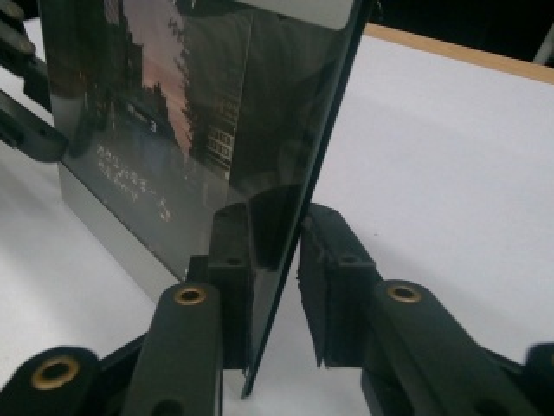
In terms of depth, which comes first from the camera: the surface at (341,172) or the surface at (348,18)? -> Checking the surface at (341,172) against the surface at (348,18), the one with less depth is the surface at (348,18).
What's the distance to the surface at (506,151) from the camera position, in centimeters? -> Looking through the camera, the surface at (506,151) is about 26.7 centimetres away.
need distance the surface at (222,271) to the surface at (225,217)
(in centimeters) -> The surface at (225,217) lies at a distance from the surface at (222,271) of about 2.1 centimetres.
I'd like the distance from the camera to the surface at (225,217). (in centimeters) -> From the viewpoint of this photo, the surface at (225,217) is 9.1 centimetres away.
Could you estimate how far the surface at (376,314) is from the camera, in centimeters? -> Seen from the camera, the surface at (376,314) lies at a depth of 6.9 centimetres.
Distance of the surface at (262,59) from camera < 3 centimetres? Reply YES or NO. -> NO
